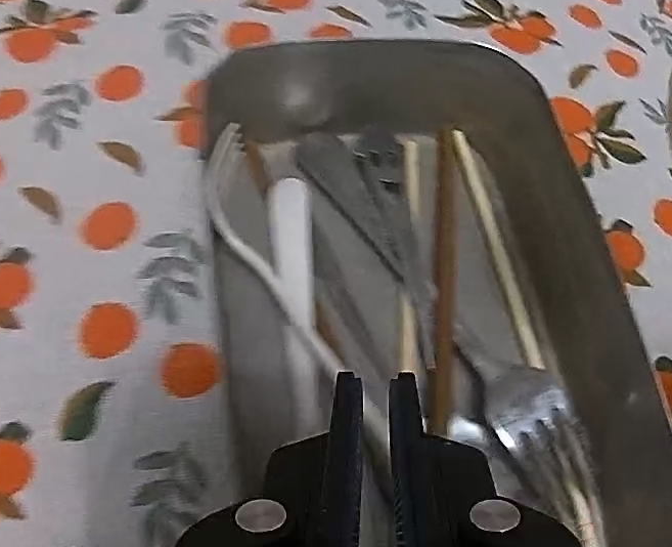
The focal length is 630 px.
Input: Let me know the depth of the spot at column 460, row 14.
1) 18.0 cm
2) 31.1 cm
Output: 2)
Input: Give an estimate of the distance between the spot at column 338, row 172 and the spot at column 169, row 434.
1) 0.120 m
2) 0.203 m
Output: 1)
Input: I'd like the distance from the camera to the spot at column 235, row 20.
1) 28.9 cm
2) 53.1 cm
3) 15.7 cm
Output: 1)
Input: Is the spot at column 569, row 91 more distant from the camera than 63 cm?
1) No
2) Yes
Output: 1)
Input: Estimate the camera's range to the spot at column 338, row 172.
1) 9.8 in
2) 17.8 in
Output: 1)
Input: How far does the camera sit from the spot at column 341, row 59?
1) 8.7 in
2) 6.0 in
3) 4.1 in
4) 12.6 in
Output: 1)
